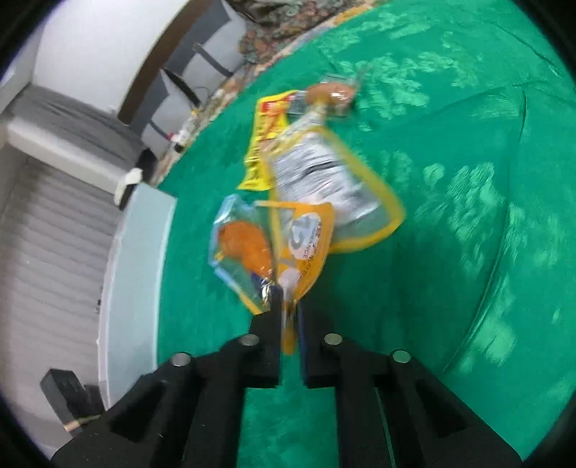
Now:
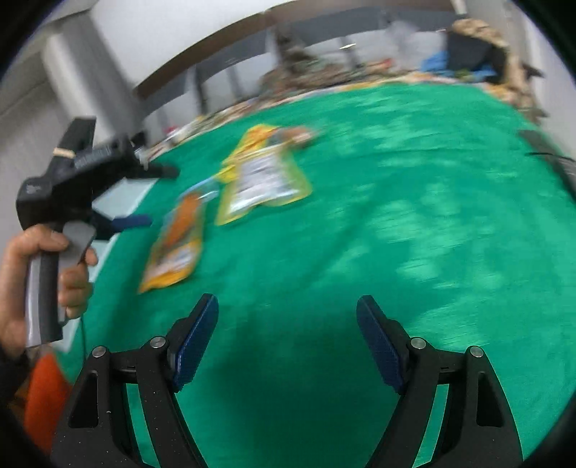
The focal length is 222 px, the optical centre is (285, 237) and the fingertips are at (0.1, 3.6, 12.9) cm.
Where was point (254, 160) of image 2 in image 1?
[290, 152]
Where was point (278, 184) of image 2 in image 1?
[346, 193]
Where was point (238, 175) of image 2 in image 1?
[278, 181]
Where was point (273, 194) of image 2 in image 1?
[346, 214]
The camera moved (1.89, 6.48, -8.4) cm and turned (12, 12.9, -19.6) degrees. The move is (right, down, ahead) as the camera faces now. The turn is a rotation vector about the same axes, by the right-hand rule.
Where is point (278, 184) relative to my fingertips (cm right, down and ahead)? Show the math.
In image 1: (346, 193)
Lens distortion: small
With the camera's turn undone = (346, 193) rotated by (-12, -12.9, 19.6) degrees = (298, 254)
Disparity in y = 254 - 184 = 70 px
Pixels from centre = 254 - 237 = 17 px
Depth = (focal length * move down - pixels from centre * move ahead) / disparity = (222 * 6.48 - 17 * (-8.4)) / 70 = (1438.56 - (-142.8)) / 70 = 1581.36 / 70 = 22.6 cm
Right of the camera = (x - centre x) * depth / focal length = (278 - 285) * 22.6 / 222 = -0.7 cm
Down from the camera = (y - centre y) * depth / focal length = (184 - 237) * 22.6 / 222 = -5.4 cm
Offset = (right, down, depth) - fingertips = (-0.7, -5.4, 22.6) - (0.1, 3.6, 12.9) = (-0.8, -9.0, 9.7) cm
Between the fingers? no
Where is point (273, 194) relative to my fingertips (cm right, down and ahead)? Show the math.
In image 1: (346, 214)
Lens distortion: small
With the camera's turn undone = (346, 214) rotated by (-12, -12.9, 19.6) degrees = (292, 273)
Disparity in y = 273 - 194 = 79 px
Pixels from centre = 273 - 237 = 36 px
Depth = (focal length * move down - pixels from centre * move ahead) / disparity = (222 * 6.48 - 36 * (-8.4)) / 79 = (1438.56 - (-302.4)) / 79 = 1740.96 / 79 = 22.0 cm
Right of the camera = (x - centre x) * depth / focal length = (273 - 285) * 22.0 / 222 = -1.2 cm
Down from the camera = (y - centre y) * depth / focal length = (194 - 237) * 22.0 / 222 = -4.3 cm
Offset = (right, down, depth) - fingertips = (-1.2, -4.3, 22.0) - (0.1, 3.6, 12.9) = (-1.3, -7.9, 9.1) cm
Between the fingers? no
